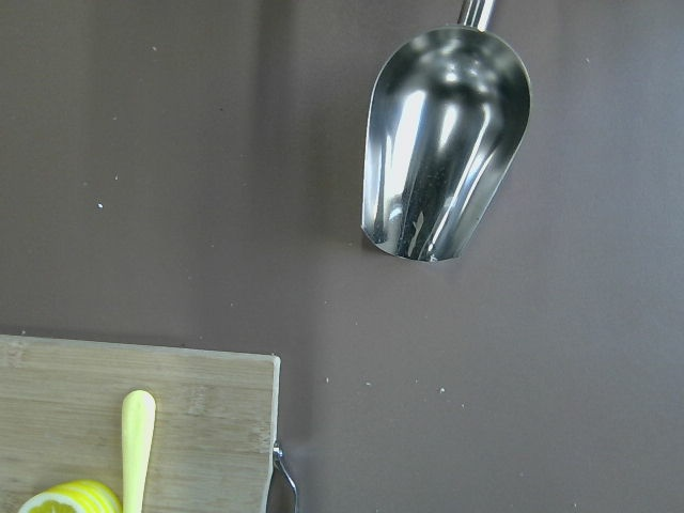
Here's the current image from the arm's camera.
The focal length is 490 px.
Q1. Range to the metal scoop near <446, 144>?
Options: 32 centimeters | 17 centimeters
A1. 32 centimeters

Q2. Is the point at <507, 93> less than 50 centimeters from the camera?
Options: Yes | No
A2. Yes

Q3. For this image, determine the depth of the point at <451, 24>.
Options: 96 centimeters | 20 centimeters | 34 centimeters | 57 centimeters
A3. 34 centimeters

Q4. distance from camera to the point at <493, 30>?
Options: 33 centimeters | 17 centimeters
A4. 33 centimeters

Q5. Is the point at <125, 244> less than 20 centimeters from the camera?
Options: No | Yes
A5. No

Q6. So how far away from us is the point at <370, 210> in this picture?
Options: 50 centimeters | 32 centimeters | 76 centimeters | 116 centimeters
A6. 32 centimeters

Q7. Please report the distance between the lens and the point at <522, 190>.
Options: 7 centimeters | 72 centimeters | 34 centimeters | 16 centimeters
A7. 34 centimeters

